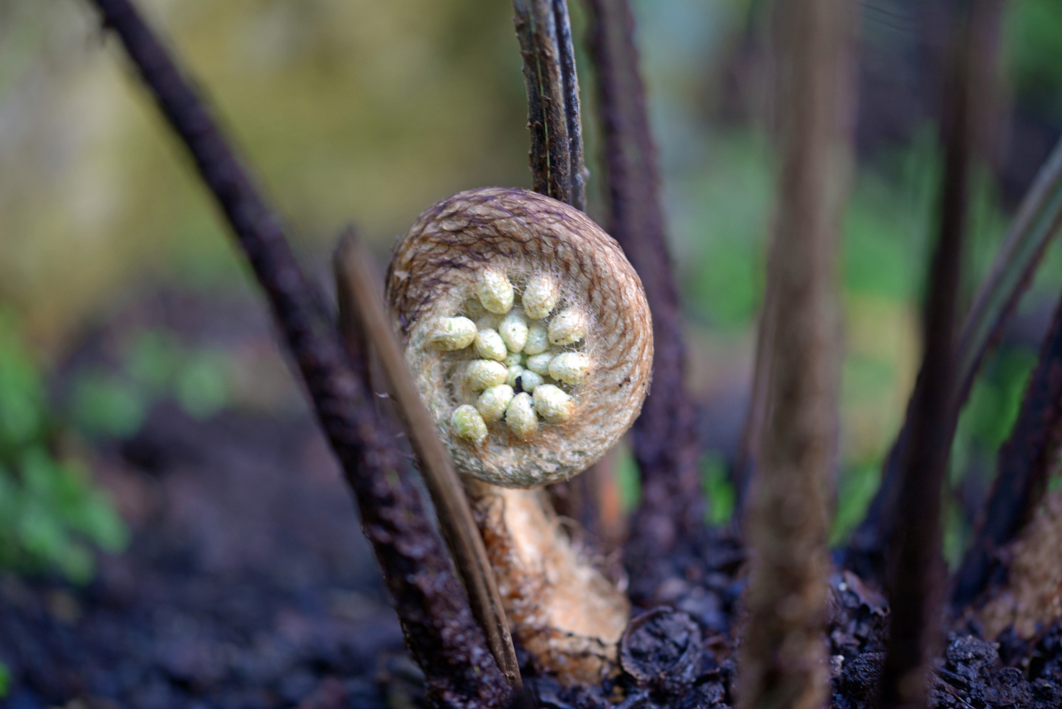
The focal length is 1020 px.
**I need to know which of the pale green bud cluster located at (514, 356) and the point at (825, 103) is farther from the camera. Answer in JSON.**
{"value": "pale green bud cluster located at (514, 356)"}

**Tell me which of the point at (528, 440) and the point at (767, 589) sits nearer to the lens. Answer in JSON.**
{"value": "point at (767, 589)"}

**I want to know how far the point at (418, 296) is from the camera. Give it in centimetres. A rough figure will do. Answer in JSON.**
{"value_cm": 18}

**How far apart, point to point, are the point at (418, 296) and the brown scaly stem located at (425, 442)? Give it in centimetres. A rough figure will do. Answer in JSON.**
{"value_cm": 3}

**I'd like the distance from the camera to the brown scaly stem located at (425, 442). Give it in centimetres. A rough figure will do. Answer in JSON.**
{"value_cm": 16}

